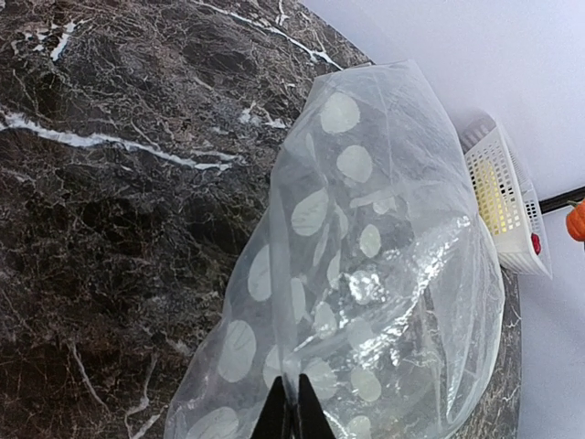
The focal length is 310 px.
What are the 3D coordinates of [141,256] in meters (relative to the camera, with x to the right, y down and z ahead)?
(-0.077, 0.019, 0.155)

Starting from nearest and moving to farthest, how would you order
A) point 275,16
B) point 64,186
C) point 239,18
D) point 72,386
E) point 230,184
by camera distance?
1. point 72,386
2. point 64,186
3. point 230,184
4. point 239,18
5. point 275,16

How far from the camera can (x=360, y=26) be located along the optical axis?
392 mm

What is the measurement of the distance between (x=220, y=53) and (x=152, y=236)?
163 millimetres

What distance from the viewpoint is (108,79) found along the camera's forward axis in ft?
0.544

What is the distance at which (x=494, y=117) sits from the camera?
49.3 centimetres

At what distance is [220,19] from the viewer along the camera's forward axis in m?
0.242

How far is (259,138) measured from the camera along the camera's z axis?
23.0 cm

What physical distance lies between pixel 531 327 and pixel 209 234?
2.880 ft

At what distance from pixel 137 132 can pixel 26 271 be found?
103 millimetres

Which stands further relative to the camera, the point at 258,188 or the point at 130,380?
the point at 258,188

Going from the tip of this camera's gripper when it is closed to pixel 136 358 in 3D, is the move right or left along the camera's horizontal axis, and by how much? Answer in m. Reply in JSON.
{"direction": "left", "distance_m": 0.078}

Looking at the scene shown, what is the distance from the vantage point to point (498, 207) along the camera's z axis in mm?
430

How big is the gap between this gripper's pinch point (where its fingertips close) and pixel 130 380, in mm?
94

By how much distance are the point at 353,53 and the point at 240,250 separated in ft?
1.082

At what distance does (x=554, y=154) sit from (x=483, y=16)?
16.81 inches

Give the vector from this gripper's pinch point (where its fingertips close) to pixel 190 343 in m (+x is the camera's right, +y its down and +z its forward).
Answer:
(-0.054, 0.013, 0.066)

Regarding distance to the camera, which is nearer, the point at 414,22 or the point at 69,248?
the point at 69,248

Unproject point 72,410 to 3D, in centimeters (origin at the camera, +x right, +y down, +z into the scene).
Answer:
(-10.3, 9.2, 10.8)

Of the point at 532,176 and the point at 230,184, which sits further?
the point at 532,176

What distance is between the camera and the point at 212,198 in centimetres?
19.2

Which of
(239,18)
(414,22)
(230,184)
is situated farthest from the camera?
(414,22)

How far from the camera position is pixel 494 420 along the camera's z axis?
40.1 cm

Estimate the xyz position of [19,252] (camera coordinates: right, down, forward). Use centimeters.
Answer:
(-13.0, 1.6, 11.5)

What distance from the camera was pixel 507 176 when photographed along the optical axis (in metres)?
0.416

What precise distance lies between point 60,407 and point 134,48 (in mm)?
226

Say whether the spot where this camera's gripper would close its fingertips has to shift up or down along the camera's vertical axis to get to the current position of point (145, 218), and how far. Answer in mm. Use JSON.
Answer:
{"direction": "up", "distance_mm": 56}
